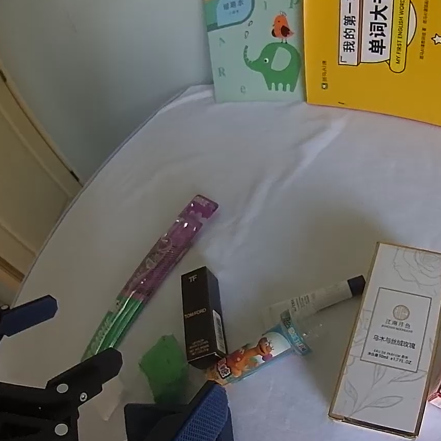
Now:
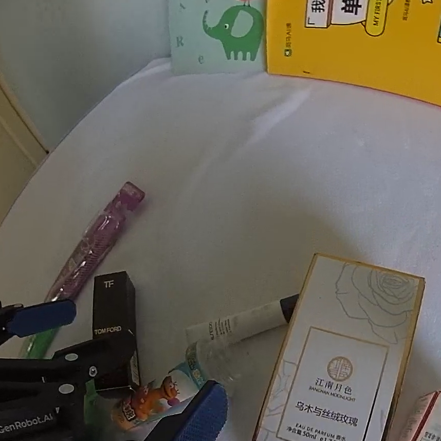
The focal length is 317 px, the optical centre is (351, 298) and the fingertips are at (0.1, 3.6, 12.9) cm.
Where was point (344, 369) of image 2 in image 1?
[403, 313]
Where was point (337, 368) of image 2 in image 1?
[399, 312]
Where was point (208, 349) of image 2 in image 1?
[298, 314]
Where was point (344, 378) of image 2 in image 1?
[404, 318]
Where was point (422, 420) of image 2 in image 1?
out of view
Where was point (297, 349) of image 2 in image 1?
[372, 301]
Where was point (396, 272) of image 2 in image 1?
[432, 252]
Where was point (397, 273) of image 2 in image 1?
[432, 252]
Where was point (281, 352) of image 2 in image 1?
[361, 305]
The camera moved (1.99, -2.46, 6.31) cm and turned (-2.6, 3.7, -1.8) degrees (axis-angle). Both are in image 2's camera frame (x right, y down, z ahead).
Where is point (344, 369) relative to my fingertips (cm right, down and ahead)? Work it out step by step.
Match in image 1: (403, 313)
Lens distortion: small
With the camera's turn undone = (403, 313) rotated by (2.6, -3.7, 1.8) degrees = (382, 300)
Parallax in y = 300 − 369 = -69 px
Pixels from centre = 300 − 298 = 2 px
Depth = (focal length × move down − pixels from centre × move ahead) ÷ parallax = (317 × (-2.46) − 2 × 6.31) ÷ (-69) = (-779.82 − 12.62) ÷ (-69) = -792.44 ÷ (-69) = 11.5 cm
Right of the camera = (x − centre x) × depth ÷ focal length = (344 − 351) × 11.5 ÷ 317 = -0.3 cm
Down from the camera = (y − centre y) × depth ÷ focal length = (369 − 298) × 11.5 ÷ 317 = 2.6 cm
Offset = (right, down, depth) − fingertips = (-0.3, 2.6, 11.5) − (0.1, 3.6, 12.9) = (-0.4, -1.0, -1.4) cm
If I closed now, would that point be between the fingertips? maybe
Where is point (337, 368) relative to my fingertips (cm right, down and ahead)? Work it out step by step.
Match in image 1: (399, 312)
Lens distortion: small
With the camera's turn undone = (399, 312) rotated by (2.6, -3.7, 1.8) degrees = (378, 299)
Parallax in y = 299 − 368 = -69 px
Pixels from centre = 299 − 298 = 1 px
Depth = (focal length × move down − pixels from centre × move ahead) ÷ parallax = (317 × (-2.46) − 1 × 6.31) ÷ (-69) = (-779.82 − 6.31) ÷ (-69) = -786.13 ÷ (-69) = 11.4 cm
Right of the camera = (x − centre x) × depth ÷ focal length = (337 − 351) × 11.4 ÷ 317 = -0.5 cm
Down from the camera = (y − centre y) × depth ÷ focal length = (368 − 298) × 11.4 ÷ 317 = 2.5 cm
Offset = (right, down, depth) − fingertips = (-0.5, 2.5, 11.4) − (0.1, 3.6, 12.9) = (-0.6, -1.1, -1.5) cm
If I closed now, would that point be between the fingertips? maybe
